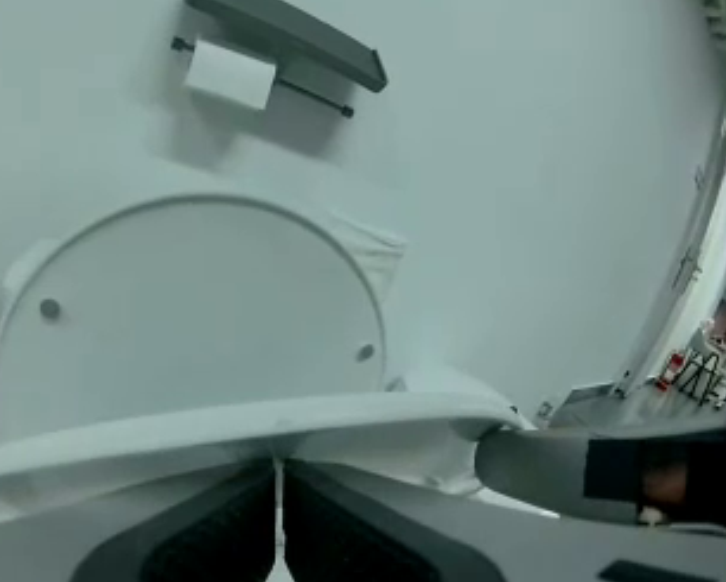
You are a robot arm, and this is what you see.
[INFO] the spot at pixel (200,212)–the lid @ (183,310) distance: 7.4 centimetres
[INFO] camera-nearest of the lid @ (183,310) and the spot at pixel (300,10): The lid @ (183,310)
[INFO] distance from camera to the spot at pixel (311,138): 53.3 centimetres
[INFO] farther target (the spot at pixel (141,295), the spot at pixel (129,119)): The spot at pixel (129,119)
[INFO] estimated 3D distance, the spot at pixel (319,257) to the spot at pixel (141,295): 14.1 centimetres
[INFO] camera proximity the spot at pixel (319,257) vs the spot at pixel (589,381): The spot at pixel (319,257)
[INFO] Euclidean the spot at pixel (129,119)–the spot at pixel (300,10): 28.3 centimetres
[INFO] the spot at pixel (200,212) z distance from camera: 22.6 centimetres
